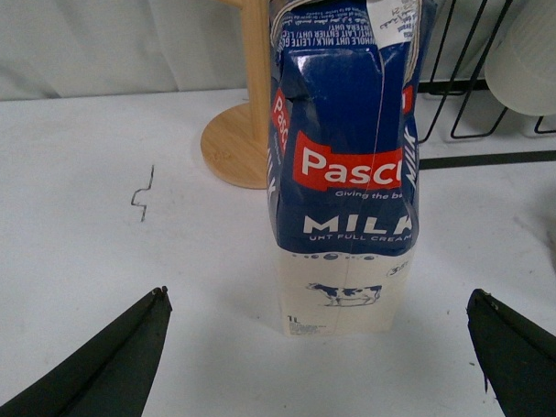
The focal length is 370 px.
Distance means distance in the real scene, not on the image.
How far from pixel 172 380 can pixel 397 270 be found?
157mm

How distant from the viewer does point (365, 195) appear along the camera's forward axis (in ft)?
0.391

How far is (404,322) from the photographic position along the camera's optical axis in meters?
0.247

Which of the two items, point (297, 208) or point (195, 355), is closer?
point (297, 208)

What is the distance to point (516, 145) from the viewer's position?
359mm

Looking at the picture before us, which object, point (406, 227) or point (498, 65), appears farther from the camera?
point (498, 65)

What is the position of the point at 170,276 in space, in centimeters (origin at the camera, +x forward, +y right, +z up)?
(27.8, -8.2, -5.2)

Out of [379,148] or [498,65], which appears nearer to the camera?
[379,148]

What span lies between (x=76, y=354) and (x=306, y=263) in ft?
0.335

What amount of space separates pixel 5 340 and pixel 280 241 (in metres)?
0.225

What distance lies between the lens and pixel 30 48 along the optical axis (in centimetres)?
37.3

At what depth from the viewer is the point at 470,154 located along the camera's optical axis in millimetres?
353

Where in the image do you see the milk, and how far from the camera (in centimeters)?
(347, 164), 10.8 centimeters

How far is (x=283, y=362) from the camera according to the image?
233mm

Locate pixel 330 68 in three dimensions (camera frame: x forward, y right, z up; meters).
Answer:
(0.094, 0.013, 0.036)

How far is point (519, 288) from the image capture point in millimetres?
262

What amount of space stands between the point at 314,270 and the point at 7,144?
393 millimetres

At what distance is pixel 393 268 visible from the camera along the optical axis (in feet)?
0.531
